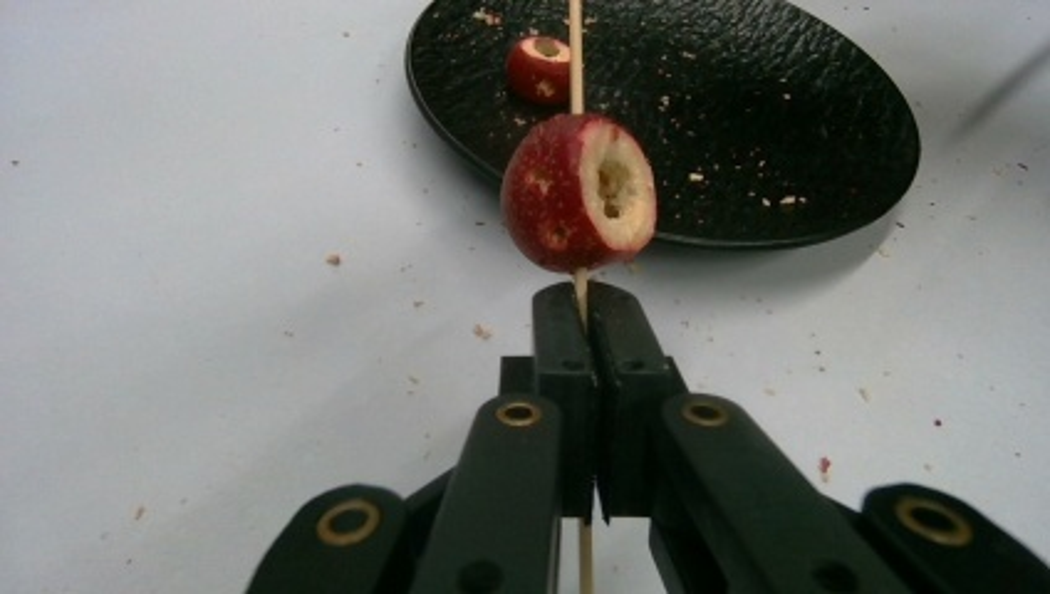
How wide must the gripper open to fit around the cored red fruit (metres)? roughly 0.025 m
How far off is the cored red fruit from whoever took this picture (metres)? roughly 0.078 m
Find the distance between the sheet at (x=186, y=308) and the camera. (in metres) roughly 0.158 m
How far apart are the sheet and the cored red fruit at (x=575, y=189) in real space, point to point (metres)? roughly 0.135 m
